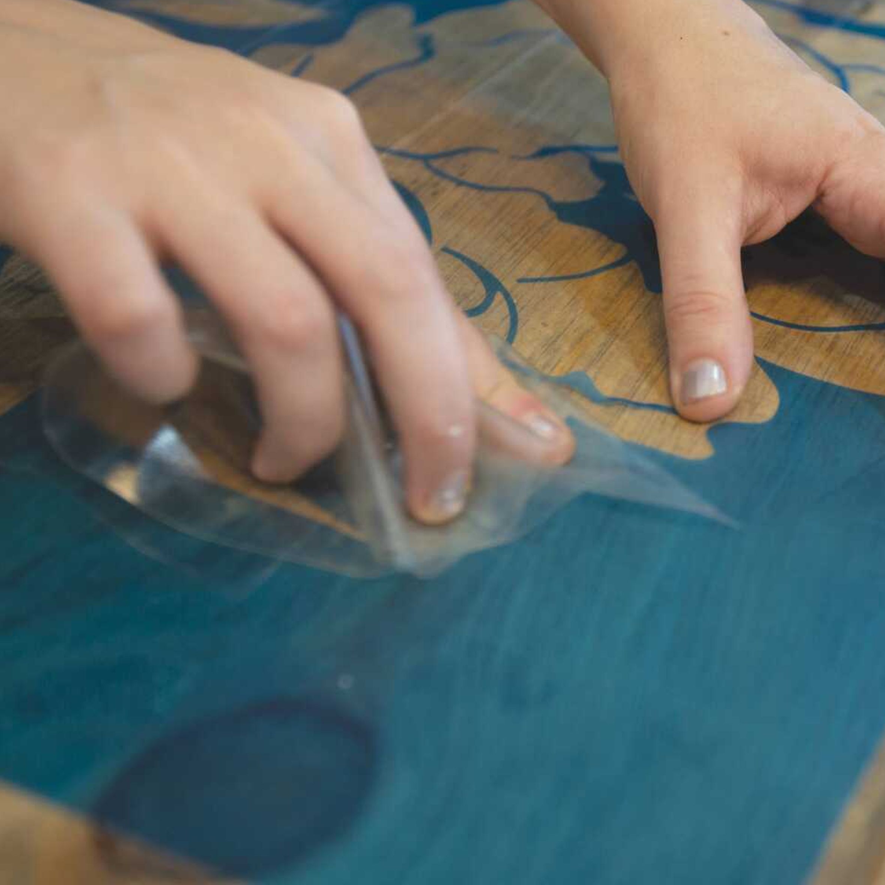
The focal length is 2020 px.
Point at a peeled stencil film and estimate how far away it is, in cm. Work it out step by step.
Pixel: (342, 484)
Edges: (48, 438), (723, 519)
Size in the image = √((723 - 48)² + (519 - 438)²) = 680 px
Actual size ≈ 19.0 cm
Depth = focal length · actual size / size in the image = 2020 · 19.0 / 680 = 56.4 cm
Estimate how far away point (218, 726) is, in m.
0.516
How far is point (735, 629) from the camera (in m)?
0.538
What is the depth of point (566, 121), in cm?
76.3
